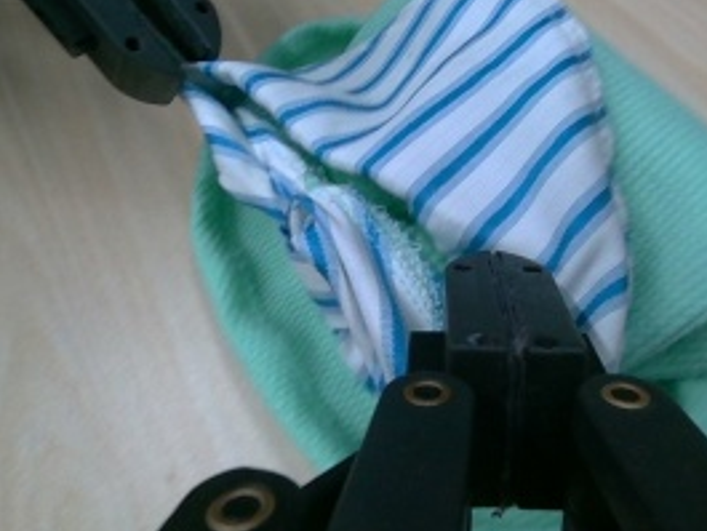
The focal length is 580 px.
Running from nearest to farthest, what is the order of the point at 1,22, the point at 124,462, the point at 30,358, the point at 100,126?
the point at 124,462 < the point at 30,358 < the point at 100,126 < the point at 1,22

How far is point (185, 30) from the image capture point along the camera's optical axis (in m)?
0.152

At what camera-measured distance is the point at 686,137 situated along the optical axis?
113 millimetres

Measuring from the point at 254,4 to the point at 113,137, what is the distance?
7.7 cm

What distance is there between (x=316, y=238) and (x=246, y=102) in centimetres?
4.0

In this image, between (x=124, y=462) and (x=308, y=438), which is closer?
(x=308, y=438)

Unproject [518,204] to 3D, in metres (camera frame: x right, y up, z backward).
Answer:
(0.031, 0.012, -0.106)

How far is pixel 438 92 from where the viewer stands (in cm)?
14.2

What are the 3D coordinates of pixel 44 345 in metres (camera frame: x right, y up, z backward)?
(-0.085, -0.022, -0.176)

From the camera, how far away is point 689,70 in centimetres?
17.5

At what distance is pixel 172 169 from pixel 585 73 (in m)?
0.135

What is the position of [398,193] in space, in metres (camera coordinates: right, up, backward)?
(0.010, 0.015, -0.118)

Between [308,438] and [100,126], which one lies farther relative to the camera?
[100,126]

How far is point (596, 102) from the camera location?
0.383 feet

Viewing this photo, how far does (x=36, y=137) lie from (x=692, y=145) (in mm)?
212

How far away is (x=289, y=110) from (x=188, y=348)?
0.074 m

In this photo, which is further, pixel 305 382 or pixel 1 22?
pixel 1 22

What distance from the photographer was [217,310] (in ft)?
0.545

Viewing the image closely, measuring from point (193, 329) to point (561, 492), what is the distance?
119 millimetres

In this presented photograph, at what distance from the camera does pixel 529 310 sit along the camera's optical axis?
0.256ft

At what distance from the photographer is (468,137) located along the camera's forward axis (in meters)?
0.122

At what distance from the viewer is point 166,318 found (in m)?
0.171

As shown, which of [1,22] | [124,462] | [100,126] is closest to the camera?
[124,462]
